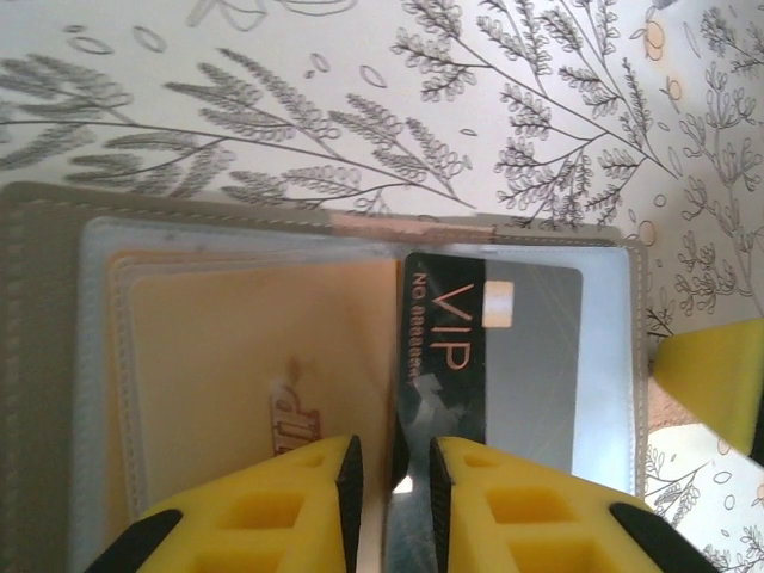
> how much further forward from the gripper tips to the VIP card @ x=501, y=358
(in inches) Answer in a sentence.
The gripper's remaining advance to be level with the VIP card @ x=501, y=358 is 0.9 in.
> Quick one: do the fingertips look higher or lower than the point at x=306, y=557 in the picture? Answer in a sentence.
In the picture, the fingertips appear higher than the point at x=306, y=557.
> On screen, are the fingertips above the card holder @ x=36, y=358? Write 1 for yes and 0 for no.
0.
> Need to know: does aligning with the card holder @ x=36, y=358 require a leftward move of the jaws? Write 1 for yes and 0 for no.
1
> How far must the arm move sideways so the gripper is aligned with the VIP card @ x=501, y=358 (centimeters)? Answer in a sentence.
The lateral shift required before the jaws line up with the VIP card @ x=501, y=358 is 2.5 cm to the right.
